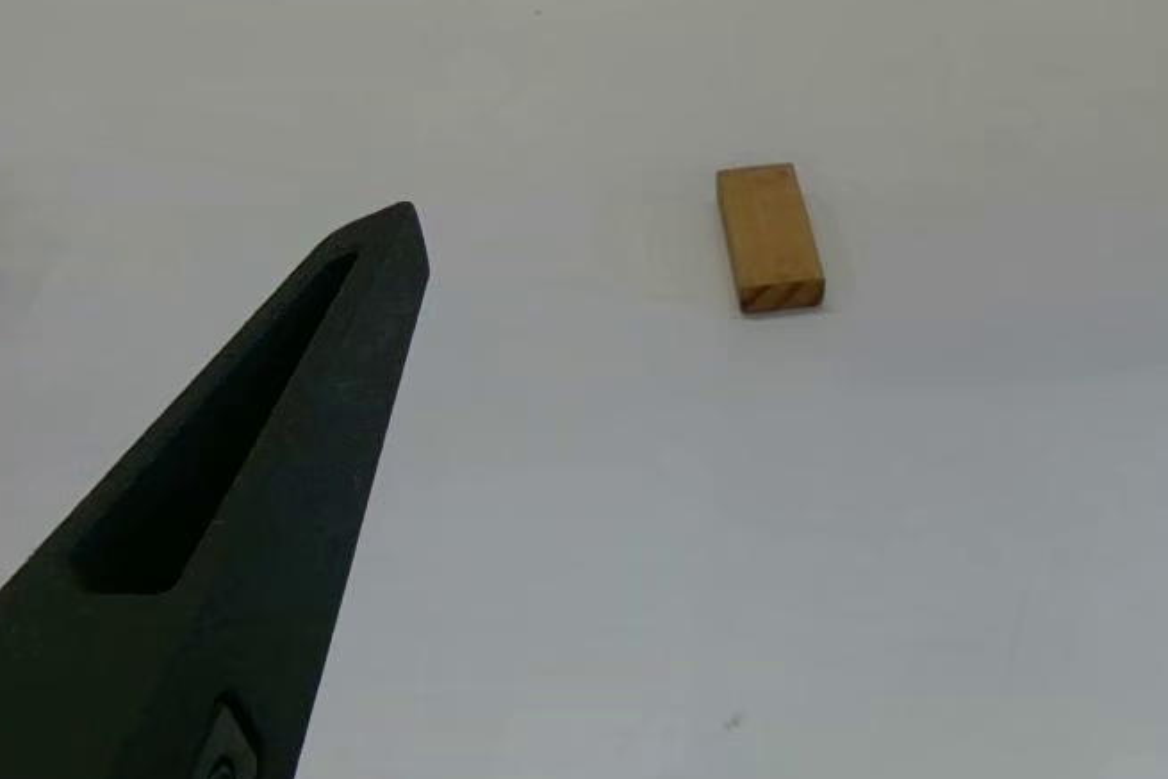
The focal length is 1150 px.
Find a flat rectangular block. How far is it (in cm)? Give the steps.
Position in the image: (769, 237)
Opposite edges: (727, 247), (814, 230)
Size in the image = √((814 − 727)² + (247 − 230)²) = 89 px
True size ≈ 3.1 cm
Depth = focal length × true size ÷ size in the image = 1150 × 3.1 ÷ 89 = 40.1 cm
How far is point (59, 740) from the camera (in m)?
0.066
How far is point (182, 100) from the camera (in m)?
0.476
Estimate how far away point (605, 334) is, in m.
0.390
